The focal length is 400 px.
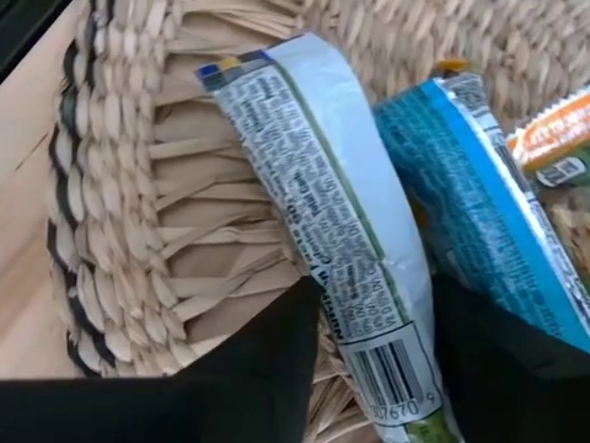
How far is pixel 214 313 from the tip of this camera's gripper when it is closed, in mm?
45

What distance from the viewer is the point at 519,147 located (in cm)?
10.0

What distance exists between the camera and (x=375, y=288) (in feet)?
0.28

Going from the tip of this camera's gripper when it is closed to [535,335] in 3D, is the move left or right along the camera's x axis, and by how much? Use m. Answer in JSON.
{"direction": "right", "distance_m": 0.020}

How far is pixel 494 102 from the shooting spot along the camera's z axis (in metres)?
0.12

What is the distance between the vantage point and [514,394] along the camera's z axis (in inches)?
2.37

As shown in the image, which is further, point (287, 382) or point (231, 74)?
point (231, 74)

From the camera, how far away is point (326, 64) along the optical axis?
0.09m

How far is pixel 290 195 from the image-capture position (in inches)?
3.59

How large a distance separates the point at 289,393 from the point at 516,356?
3.9cm

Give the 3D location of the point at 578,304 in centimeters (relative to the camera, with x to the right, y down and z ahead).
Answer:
(6.2, 1.8, 8.1)

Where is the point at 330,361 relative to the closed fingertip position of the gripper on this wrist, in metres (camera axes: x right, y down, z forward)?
(-0.012, 0.020, 0.003)

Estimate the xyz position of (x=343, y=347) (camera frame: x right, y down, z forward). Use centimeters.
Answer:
(1.1, 2.9, 9.0)

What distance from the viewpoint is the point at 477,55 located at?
0.12 meters

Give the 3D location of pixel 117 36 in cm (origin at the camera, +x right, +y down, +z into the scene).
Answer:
(-5.6, -5.8, 13.1)

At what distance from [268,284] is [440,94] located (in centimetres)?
7.0

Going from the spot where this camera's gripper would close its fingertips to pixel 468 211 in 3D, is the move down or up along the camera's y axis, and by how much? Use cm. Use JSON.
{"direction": "up", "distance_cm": 2.1}

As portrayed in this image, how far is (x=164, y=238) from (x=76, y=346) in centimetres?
3.7

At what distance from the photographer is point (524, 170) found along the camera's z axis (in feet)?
0.33

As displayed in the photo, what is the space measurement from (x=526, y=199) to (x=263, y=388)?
72 millimetres

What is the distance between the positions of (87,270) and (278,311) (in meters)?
0.07

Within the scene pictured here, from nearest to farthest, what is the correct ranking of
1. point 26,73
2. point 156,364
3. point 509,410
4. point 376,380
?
point 509,410 < point 376,380 < point 156,364 < point 26,73

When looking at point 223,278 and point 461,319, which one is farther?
point 223,278

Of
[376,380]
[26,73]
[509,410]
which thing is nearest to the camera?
[509,410]

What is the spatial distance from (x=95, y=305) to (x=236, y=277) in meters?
0.04

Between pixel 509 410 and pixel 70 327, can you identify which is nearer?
pixel 509 410

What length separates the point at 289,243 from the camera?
0.12m
